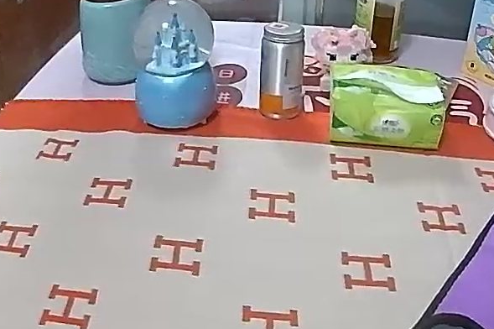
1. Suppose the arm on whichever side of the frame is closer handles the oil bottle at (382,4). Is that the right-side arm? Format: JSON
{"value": "yes"}
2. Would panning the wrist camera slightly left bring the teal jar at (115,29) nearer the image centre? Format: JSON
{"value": "yes"}
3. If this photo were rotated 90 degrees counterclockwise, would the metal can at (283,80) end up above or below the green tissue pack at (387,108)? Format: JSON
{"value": "below"}
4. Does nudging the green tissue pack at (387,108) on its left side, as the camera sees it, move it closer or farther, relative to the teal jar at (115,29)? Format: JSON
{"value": "farther"}
